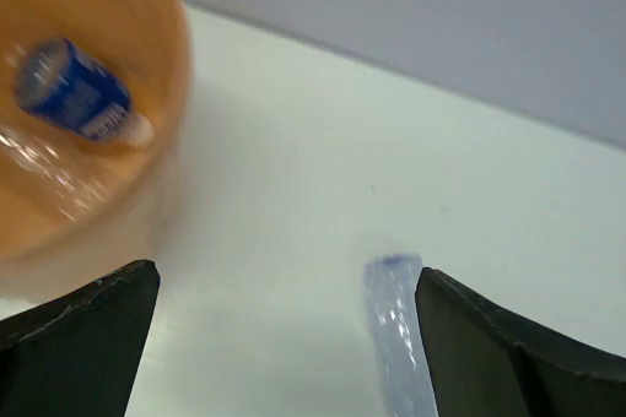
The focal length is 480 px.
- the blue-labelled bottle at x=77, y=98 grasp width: 5.7 cm
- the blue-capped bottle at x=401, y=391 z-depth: 45.8 cm
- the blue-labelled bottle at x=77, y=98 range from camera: 36.3 cm
